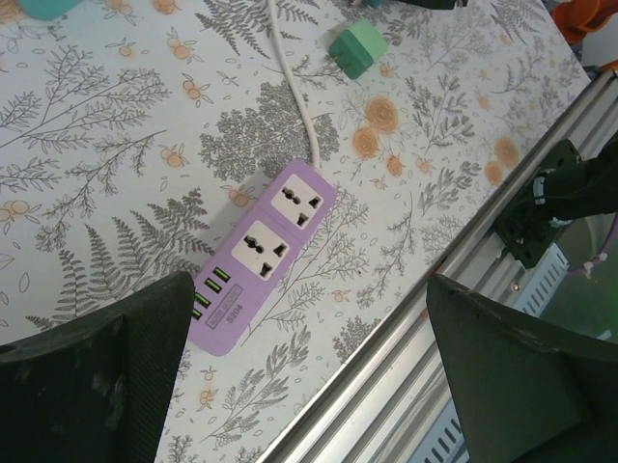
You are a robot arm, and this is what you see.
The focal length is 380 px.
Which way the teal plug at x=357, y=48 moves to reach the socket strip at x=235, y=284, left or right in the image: left.
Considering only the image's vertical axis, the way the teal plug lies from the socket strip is up.
